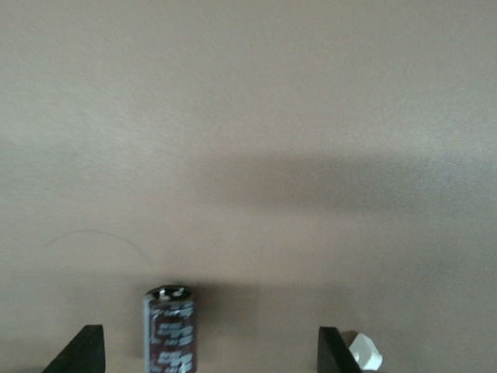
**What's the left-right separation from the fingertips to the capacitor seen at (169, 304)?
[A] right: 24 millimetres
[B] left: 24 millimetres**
B

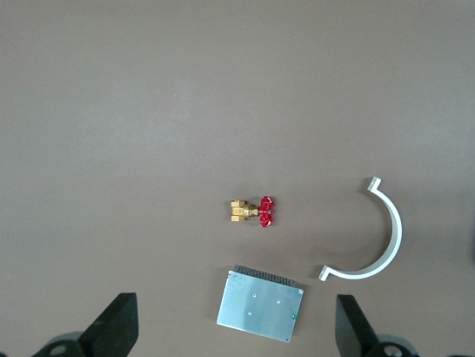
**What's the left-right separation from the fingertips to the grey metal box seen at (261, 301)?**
Right: 16 millimetres.

